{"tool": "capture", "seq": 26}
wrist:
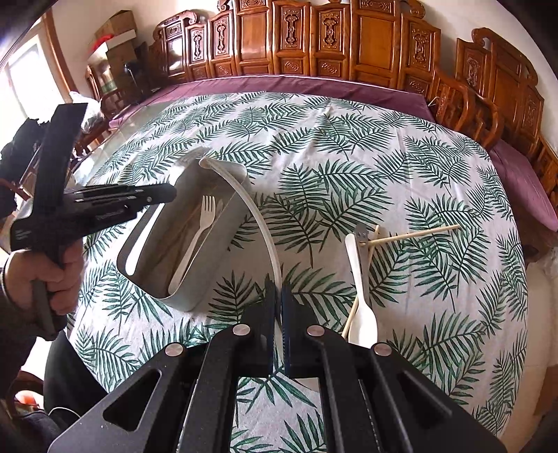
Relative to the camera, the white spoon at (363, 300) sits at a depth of 21.5 centimetres.
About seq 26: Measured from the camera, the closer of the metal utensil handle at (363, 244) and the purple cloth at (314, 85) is the metal utensil handle.
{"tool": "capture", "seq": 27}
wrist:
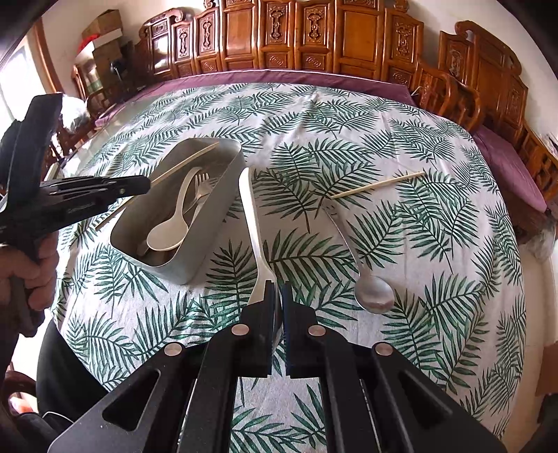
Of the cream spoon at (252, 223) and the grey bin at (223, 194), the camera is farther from the grey bin.
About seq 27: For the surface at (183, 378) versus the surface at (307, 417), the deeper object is the surface at (307, 417).
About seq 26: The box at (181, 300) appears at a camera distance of 21.1 centimetres.
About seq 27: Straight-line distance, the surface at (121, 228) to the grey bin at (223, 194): 14.8 centimetres.
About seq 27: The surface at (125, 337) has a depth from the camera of 19.7 centimetres.
